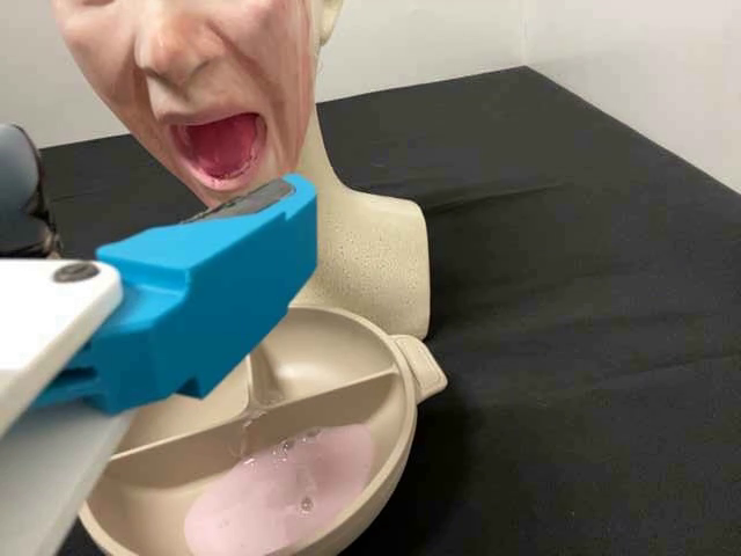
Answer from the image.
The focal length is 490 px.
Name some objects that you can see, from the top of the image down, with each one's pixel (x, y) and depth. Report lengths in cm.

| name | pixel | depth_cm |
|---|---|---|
| mannequin head | [221, 93] | 22.3 |
| beige divided bowl | [317, 367] | 32.5 |
| pink liquid | [286, 492] | 26.3 |

